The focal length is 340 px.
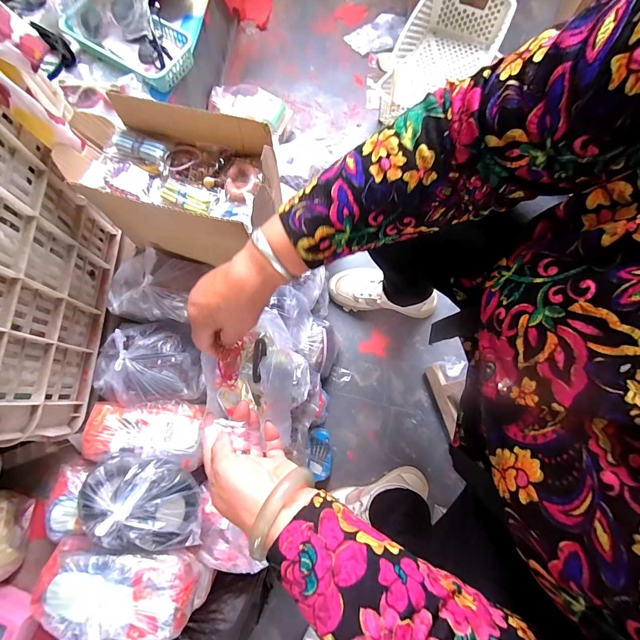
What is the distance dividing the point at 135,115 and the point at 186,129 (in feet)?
0.23

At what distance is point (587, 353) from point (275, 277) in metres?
0.23

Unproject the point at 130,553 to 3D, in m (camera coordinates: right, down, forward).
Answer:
(-0.249, 0.307, 0.445)

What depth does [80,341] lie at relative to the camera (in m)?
0.54

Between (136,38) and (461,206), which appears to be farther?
(136,38)

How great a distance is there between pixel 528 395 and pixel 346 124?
35.79 inches

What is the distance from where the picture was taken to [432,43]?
2.810ft

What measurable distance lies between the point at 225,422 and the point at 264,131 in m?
0.37

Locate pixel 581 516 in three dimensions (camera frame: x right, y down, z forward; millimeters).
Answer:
(142, 107, 184)

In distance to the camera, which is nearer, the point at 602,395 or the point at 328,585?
the point at 602,395

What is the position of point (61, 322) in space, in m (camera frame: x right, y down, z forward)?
(-0.377, 0.003, 0.493)

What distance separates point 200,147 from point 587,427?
1.776ft

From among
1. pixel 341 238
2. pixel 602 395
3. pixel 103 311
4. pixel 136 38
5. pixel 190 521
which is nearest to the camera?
pixel 602 395

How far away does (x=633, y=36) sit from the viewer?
0.15 metres

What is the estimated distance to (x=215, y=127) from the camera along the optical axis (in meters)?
0.46

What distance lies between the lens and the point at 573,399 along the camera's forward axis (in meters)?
0.19

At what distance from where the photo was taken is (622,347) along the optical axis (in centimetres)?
17.2

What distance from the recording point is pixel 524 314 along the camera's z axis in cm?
23.0

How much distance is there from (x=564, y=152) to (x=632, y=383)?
0.14 meters

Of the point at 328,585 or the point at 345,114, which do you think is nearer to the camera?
the point at 328,585

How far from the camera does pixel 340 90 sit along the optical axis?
0.97m

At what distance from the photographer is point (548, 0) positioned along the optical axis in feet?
3.26

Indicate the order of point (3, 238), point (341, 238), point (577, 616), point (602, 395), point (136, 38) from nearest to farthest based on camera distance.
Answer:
point (602, 395) < point (577, 616) < point (341, 238) < point (3, 238) < point (136, 38)
